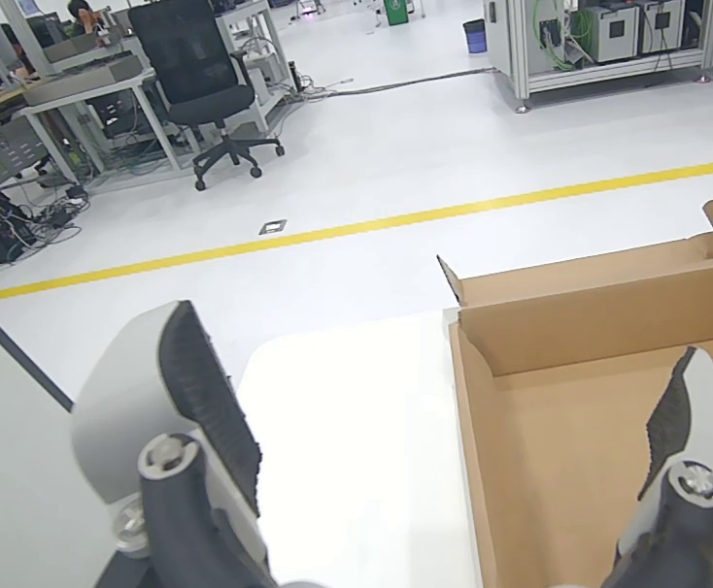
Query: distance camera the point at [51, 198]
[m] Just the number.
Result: 3.604
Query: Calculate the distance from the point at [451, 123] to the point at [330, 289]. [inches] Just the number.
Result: 66.4
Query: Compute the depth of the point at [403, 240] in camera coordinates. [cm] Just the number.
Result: 200.6
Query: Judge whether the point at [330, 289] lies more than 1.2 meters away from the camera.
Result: Yes
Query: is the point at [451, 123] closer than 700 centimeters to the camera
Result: Yes
